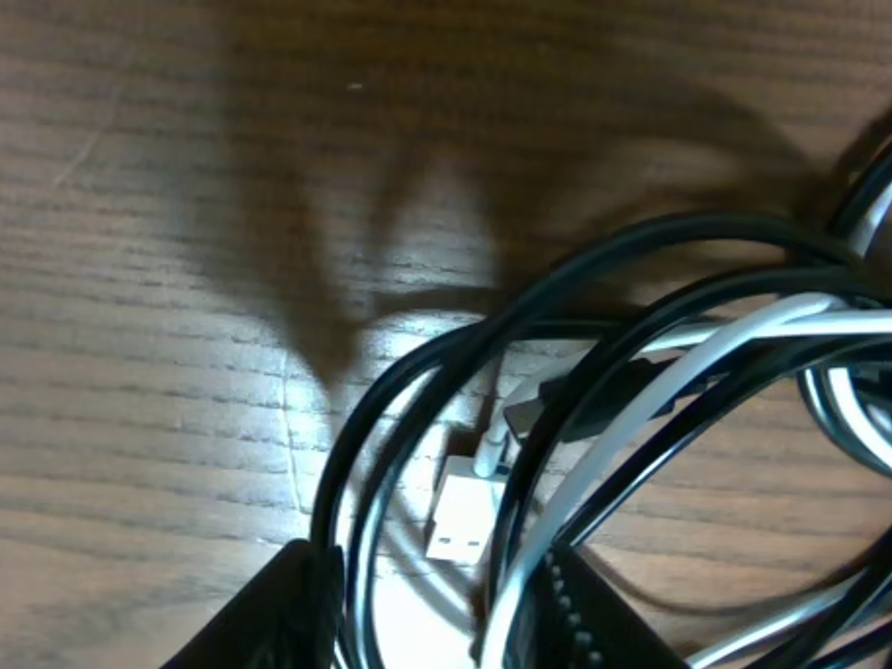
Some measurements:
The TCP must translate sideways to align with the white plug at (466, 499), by 8 millimetres right.
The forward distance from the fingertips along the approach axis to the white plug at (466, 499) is 29 millimetres.
